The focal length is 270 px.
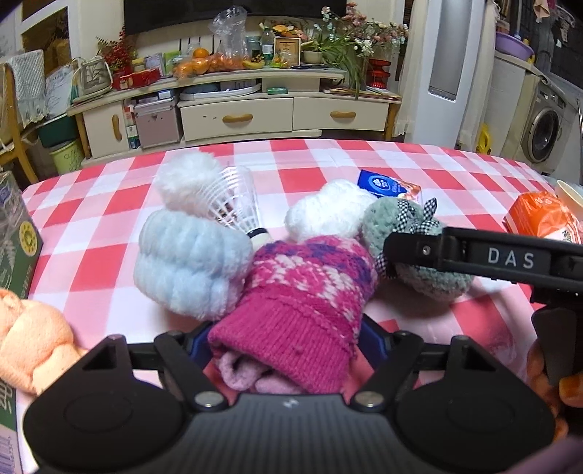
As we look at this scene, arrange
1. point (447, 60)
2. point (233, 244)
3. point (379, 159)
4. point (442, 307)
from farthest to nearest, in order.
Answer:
1. point (447, 60)
2. point (379, 159)
3. point (442, 307)
4. point (233, 244)

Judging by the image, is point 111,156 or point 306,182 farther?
point 111,156

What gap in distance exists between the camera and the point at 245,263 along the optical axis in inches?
5.16

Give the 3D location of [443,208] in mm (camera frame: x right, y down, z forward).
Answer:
(177, -51, 274)

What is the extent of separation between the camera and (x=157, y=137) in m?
1.04

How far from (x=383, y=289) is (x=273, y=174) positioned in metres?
0.18

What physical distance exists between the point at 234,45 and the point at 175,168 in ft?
3.51

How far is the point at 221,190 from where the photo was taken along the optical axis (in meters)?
0.21

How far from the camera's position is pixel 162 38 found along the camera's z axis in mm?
916

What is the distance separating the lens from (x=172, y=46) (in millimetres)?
965

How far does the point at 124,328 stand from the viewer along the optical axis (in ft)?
0.53

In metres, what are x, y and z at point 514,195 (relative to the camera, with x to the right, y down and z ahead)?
(0.358, -0.092, 0.317)

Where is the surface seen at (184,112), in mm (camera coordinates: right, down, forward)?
(-454, -607, 1002)

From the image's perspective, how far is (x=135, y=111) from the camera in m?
0.93

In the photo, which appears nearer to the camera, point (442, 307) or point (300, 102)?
point (442, 307)

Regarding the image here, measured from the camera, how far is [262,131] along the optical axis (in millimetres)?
1151

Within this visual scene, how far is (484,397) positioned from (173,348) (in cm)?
9.2

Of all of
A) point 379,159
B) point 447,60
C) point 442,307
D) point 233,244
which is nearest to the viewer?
point 233,244

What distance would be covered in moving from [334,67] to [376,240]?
1.28 m

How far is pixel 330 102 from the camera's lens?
43.45 inches

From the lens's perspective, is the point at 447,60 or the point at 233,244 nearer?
the point at 233,244

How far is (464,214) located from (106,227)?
1.297 feet

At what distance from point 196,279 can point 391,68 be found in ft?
5.23
